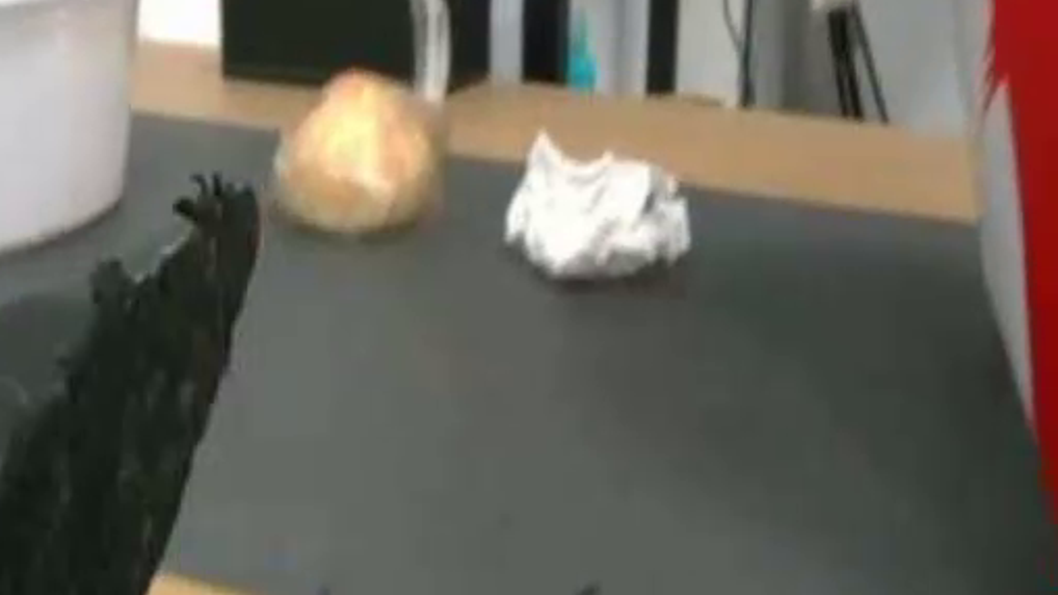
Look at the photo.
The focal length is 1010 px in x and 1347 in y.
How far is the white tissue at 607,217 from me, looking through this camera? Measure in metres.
Its depth is about 0.467 m.
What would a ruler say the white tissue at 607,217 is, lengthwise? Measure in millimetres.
87 mm or so.
